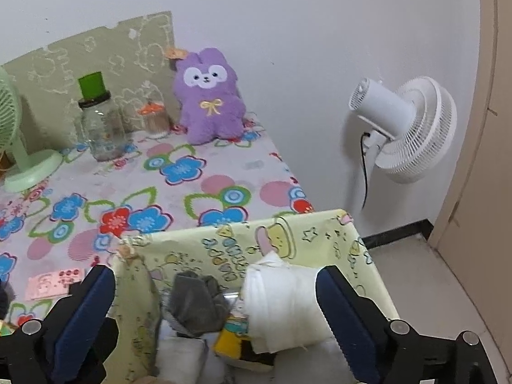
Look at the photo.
**Question:** width of the purple plush rabbit?
**Answer:** 0.120 m

**Question:** Can you tell how far the purple plush rabbit is from the camera?
**Answer:** 0.540 m

**Question:** Tell me how far into the scene the white cloth near (286,317) sits, measured from the camera.
**Answer:** 0.188 m

